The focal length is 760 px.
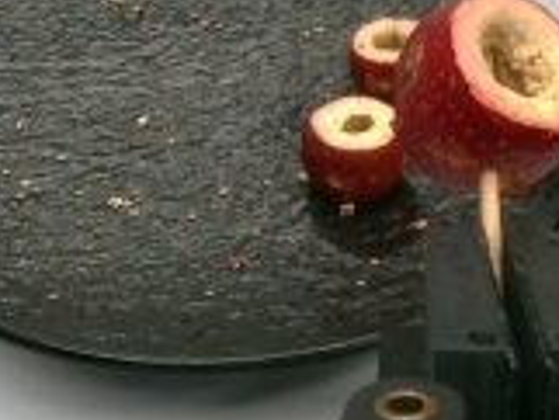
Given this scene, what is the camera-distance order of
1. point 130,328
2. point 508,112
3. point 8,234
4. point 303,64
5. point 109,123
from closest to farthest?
point 508,112 < point 130,328 < point 8,234 < point 109,123 < point 303,64

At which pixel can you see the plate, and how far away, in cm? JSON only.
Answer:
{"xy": [81, 140], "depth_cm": 24.0}

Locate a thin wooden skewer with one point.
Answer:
(487, 220)

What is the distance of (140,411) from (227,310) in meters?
0.031

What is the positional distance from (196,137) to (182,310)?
0.253 feet

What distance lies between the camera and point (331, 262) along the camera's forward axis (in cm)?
19.7

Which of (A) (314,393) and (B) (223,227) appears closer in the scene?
(A) (314,393)

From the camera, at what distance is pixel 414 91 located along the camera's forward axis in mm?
97

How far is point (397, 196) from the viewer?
8.53 inches

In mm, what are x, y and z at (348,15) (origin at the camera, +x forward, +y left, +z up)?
(290, -27, 74)

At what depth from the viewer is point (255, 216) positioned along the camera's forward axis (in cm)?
21.5

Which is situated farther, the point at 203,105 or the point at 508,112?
the point at 203,105

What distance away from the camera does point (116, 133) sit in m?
0.243

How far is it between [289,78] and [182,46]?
4.2 centimetres

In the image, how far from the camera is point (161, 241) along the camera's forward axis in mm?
207

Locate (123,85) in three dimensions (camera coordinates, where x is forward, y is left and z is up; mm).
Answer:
(263, 50, 41)

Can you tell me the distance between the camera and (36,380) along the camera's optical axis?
191 mm

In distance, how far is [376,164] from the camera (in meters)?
0.208
